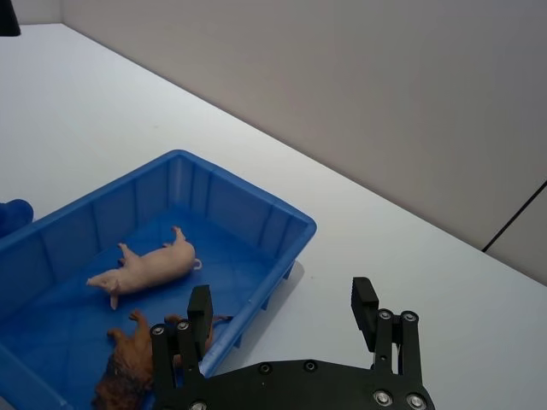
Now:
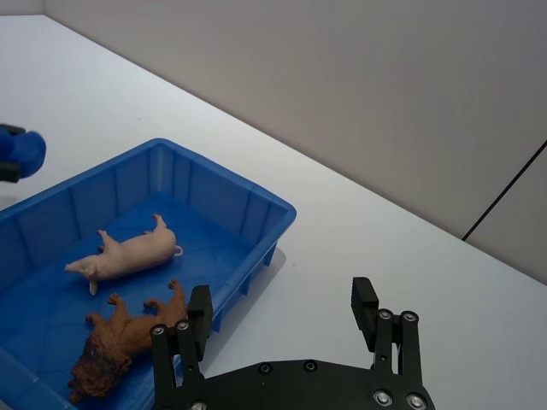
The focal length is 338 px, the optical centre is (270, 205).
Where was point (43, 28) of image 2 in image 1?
[59, 36]
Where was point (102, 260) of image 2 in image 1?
[122, 275]
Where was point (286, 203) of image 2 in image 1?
[307, 217]
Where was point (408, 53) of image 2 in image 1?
[429, 62]
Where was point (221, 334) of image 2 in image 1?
[241, 350]
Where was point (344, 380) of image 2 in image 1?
on the gripper
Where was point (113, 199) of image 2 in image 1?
[132, 211]
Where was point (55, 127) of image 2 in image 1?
[72, 136]
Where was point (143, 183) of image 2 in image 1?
[161, 194]
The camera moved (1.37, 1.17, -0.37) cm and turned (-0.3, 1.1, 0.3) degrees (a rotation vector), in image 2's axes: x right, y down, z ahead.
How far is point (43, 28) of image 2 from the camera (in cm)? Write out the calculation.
In image 1: (59, 36)
Lens distortion: small
With the camera's turn undone = (59, 36) rotated by (0.3, -1.1, -0.3) degrees = (48, 33)
Shift in x = 48 - 43 = 5 px, too small to triangulate
Estimated depth ≈ 67.2 cm
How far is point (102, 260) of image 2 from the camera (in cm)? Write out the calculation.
In image 1: (122, 275)
Lens distortion: small
With the camera's turn undone = (122, 275) rotated by (0.3, -1.1, -0.3) degrees = (115, 275)
Shift in y = 275 - 260 = 15 px
Pixels from centre = 275 - 205 = 70 px
Depth = (focal length × move down - pixels from centre × move ahead) / shift = (338 × 1.17 - 70 × (-0.37)) / 15 = (395.46 - (-25.9)) / 15 = 421.36 / 15 = 28.1 cm
